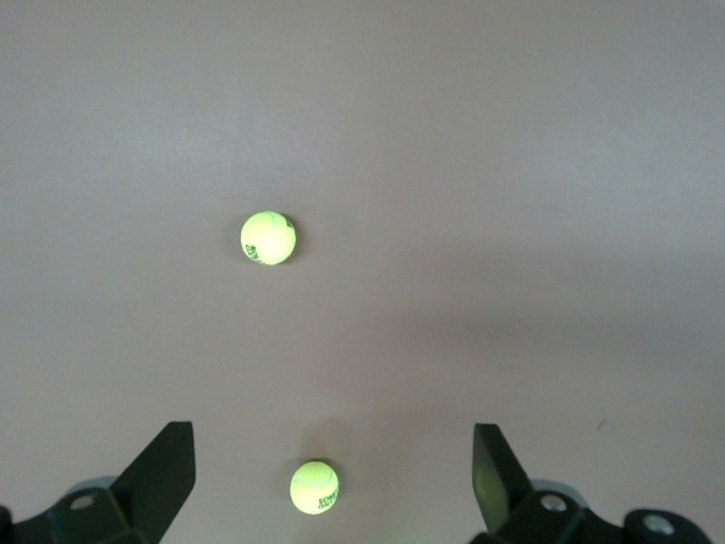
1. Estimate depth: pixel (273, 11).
59.1 centimeters
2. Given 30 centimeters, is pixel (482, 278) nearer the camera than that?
No
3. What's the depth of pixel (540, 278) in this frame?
65.2 centimeters
